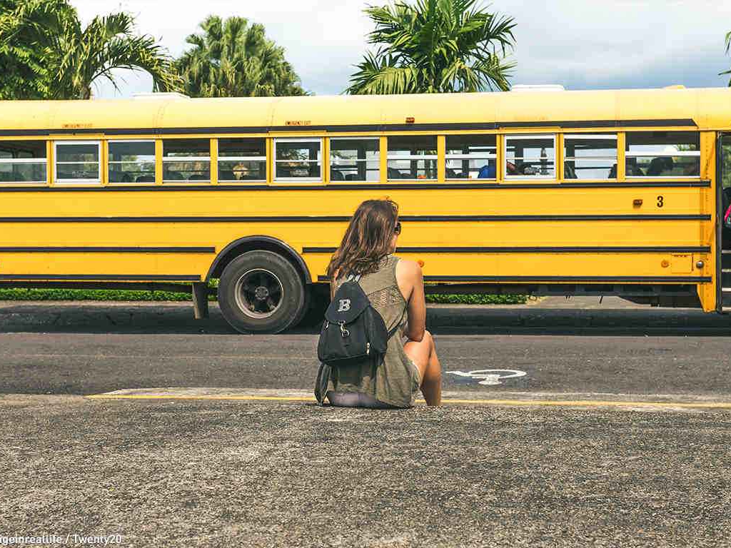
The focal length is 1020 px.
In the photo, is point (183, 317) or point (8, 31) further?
point (8, 31)

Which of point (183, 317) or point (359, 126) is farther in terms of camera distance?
point (183, 317)

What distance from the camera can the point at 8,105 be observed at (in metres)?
13.1

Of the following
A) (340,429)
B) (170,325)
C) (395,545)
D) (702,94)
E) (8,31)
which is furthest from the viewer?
(8,31)

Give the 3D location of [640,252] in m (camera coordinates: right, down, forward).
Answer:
(3.29, -0.25, 12.19)

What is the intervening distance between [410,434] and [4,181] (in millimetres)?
9461

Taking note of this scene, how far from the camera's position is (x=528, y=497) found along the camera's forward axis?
13.1 feet

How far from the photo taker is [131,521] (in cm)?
375

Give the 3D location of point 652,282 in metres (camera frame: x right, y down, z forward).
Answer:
(3.44, 0.11, 12.24)

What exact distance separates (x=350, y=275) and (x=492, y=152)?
22.9ft

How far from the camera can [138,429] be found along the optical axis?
17.7ft

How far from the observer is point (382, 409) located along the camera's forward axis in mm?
5743

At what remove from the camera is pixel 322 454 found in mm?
4694

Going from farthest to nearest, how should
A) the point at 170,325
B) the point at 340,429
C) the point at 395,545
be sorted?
the point at 170,325 > the point at 340,429 > the point at 395,545

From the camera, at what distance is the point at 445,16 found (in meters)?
19.6

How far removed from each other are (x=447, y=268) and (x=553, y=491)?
8444 mm

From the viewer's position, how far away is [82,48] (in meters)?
19.6

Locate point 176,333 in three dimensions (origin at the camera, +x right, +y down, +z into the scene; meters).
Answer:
(-2.43, 0.77, 13.12)

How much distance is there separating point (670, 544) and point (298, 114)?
9.71m

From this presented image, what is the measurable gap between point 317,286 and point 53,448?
8.24 meters

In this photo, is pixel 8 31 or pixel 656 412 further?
pixel 8 31

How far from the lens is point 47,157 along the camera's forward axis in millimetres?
12957

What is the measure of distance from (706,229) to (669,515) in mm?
8895
